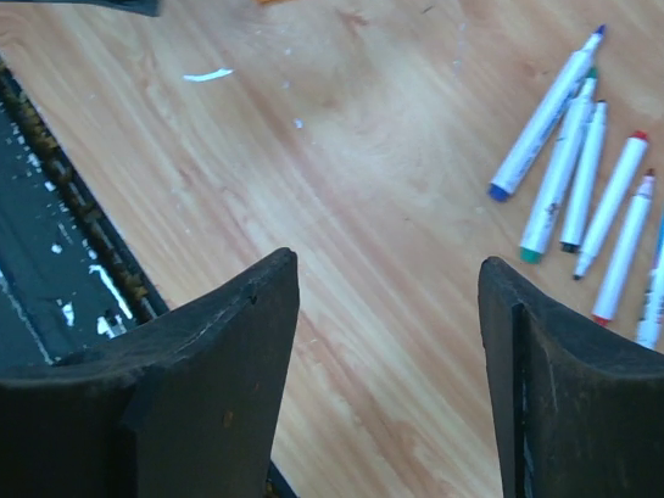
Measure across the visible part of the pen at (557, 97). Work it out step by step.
Physical size ≈ 11.2 cm
Endpoints: (494, 199), (601, 26)
Apparent size = √((601 - 494)² + (199 - 26)²) = 203 px
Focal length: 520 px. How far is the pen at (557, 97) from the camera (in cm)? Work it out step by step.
Distance = focal length × physical size / apparent size = 520 × 11.2 / 203 = 28.7 cm
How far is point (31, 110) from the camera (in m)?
0.363
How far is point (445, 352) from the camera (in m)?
0.292
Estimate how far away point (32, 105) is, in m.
0.363
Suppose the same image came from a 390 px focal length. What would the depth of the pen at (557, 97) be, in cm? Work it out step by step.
Distance = focal length × physical size / apparent size = 390 × 11.2 / 203 = 21.5 cm
